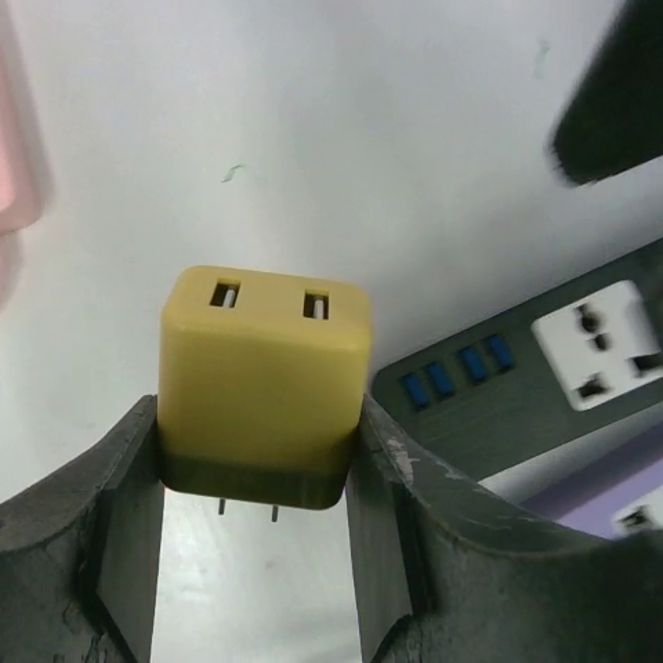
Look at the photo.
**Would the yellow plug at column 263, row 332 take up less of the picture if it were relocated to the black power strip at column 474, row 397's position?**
yes

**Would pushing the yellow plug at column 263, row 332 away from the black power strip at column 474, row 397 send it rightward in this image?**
no

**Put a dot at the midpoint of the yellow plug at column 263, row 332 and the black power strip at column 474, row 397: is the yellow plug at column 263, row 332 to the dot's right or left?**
left

